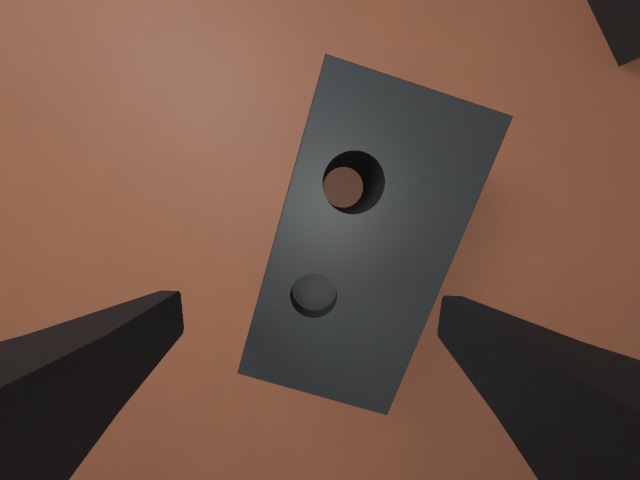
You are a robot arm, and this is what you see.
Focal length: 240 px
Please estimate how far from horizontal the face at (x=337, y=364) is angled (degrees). 0°.
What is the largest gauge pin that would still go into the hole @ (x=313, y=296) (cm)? 2.2 cm.
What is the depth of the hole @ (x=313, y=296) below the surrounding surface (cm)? 0.8 cm.
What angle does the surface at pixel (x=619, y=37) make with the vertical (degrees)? 0°.
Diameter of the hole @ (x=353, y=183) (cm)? 2.7 cm.
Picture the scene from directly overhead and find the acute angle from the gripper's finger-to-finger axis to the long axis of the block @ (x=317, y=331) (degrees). 75°.
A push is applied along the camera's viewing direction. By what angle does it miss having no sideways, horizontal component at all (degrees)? 10°.
